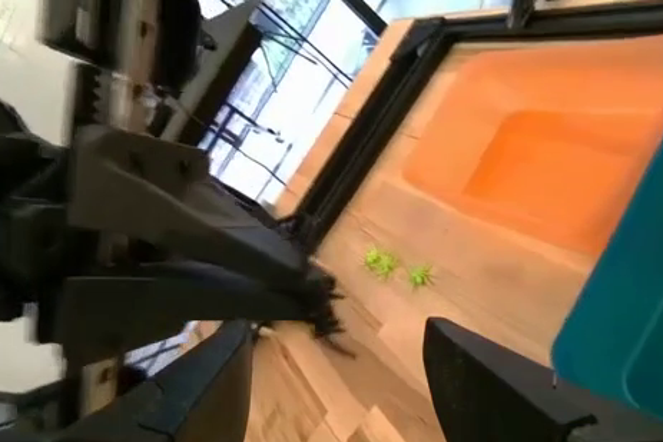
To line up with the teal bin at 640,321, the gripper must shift right.
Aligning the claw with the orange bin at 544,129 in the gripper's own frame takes 7.7 in to the right and 0.8 in up.
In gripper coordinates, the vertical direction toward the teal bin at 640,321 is down.
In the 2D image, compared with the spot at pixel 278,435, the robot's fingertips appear higher.
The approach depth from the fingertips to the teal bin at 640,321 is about 5.5 in.
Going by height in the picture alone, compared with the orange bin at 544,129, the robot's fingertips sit lower.
